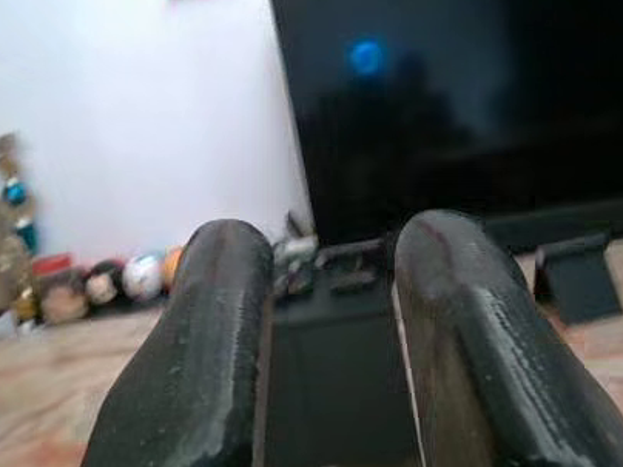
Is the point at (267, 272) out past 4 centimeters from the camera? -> yes
